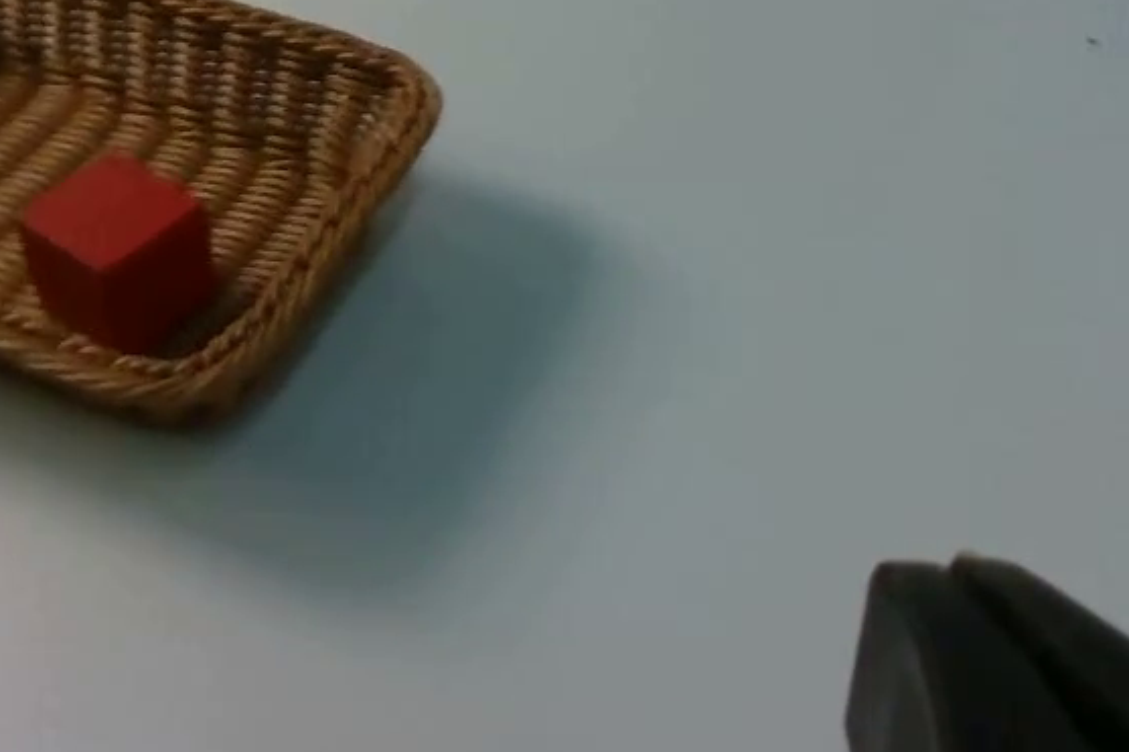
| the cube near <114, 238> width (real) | 7.1cm. |
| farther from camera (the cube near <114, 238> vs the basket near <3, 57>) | The basket. |
